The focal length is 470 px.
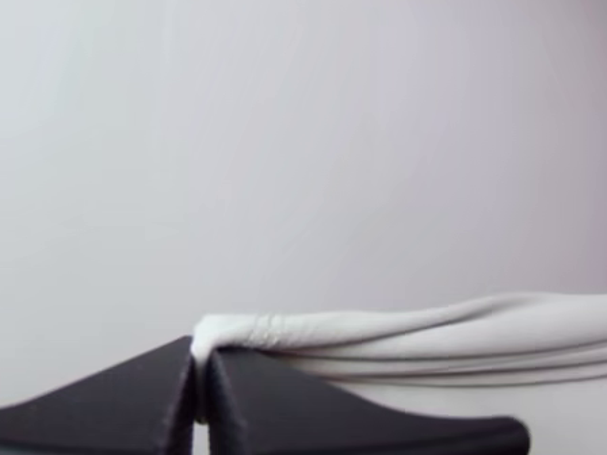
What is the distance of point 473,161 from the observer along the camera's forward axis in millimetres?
693

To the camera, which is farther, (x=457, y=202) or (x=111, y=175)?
(x=457, y=202)

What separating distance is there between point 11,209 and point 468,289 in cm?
67.4

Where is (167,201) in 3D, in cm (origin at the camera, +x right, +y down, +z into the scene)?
(-17.2, -3.4, 57.9)

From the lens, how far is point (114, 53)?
1.808 ft

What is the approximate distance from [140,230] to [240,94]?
0.729ft

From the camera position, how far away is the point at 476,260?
0.704 meters

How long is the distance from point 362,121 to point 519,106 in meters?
0.304

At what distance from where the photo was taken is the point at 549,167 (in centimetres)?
74.1

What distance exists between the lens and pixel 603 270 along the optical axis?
0.798 metres

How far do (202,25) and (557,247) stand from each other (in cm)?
68.9

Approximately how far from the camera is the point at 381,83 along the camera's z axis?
64.6 centimetres

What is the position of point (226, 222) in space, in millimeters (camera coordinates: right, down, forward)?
(-98, -6, 599)

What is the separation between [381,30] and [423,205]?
0.856 ft

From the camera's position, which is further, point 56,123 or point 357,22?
point 357,22

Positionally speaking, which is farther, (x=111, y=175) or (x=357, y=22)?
(x=357, y=22)

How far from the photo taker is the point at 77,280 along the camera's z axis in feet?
1.819

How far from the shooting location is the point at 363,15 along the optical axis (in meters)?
0.635

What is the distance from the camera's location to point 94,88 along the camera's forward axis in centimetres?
54.8

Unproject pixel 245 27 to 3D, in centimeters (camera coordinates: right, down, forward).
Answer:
(-6.9, -27.1, 59.3)

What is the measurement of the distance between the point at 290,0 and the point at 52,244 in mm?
469
